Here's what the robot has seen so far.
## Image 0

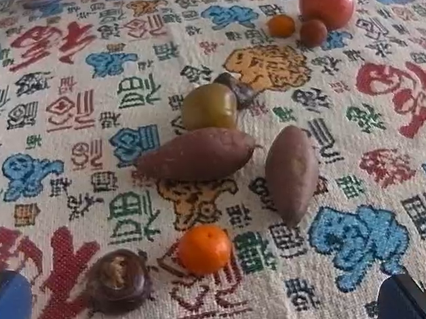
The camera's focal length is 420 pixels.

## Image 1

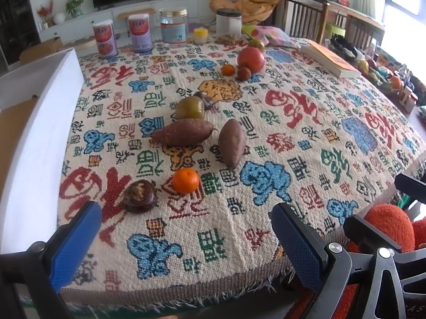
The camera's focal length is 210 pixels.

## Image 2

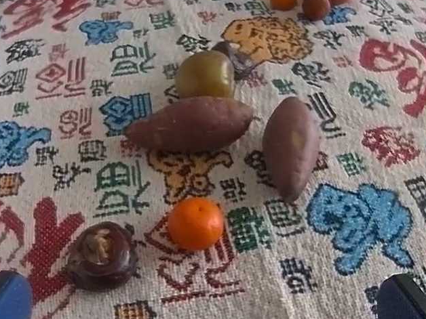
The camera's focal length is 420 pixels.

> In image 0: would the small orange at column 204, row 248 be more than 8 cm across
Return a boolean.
false
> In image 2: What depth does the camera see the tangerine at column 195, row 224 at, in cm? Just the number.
24.3
